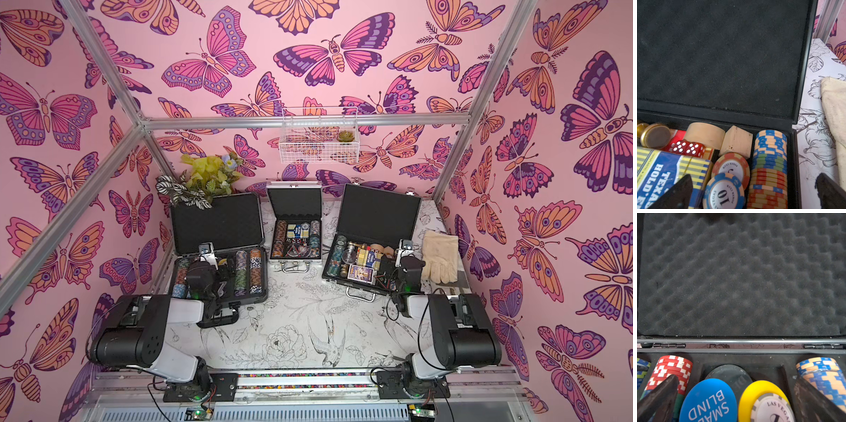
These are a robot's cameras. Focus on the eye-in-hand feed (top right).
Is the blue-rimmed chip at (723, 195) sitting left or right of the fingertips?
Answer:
Left
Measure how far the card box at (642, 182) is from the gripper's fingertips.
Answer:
0.110 m
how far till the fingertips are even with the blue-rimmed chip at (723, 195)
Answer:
0.010 m
